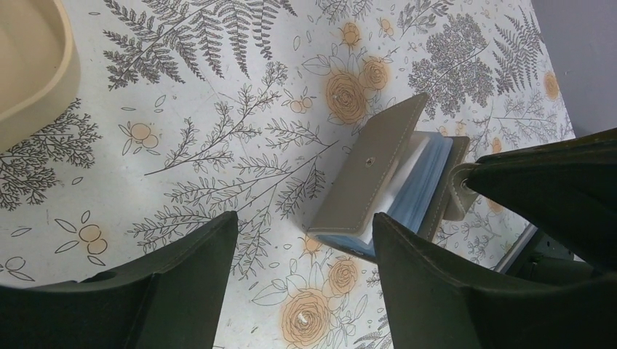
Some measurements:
* **the card holder near (343, 217) L-R distance from jaws (inches):** 0.9 right
* **lateral correction for the beige oval tray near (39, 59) (inches):** 5.4 left
* **fingers to the beige oval tray forward along the gripper's axis (inches):** 2.6
